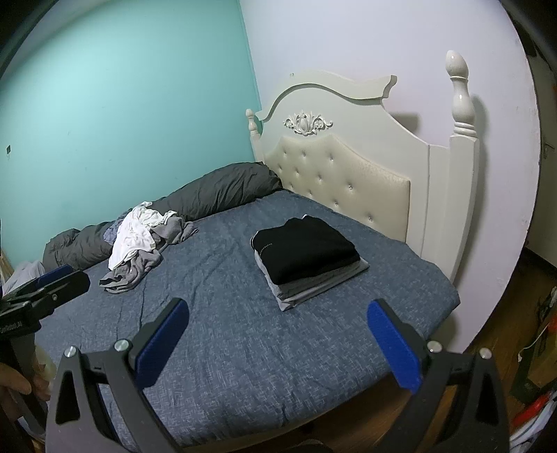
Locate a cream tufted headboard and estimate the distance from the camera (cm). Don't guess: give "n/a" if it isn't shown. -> (348, 167), 71.7 centimeters
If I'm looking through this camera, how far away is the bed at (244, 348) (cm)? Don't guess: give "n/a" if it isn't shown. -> 44.2 centimeters
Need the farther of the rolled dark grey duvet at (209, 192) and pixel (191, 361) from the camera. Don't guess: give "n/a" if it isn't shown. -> the rolled dark grey duvet at (209, 192)
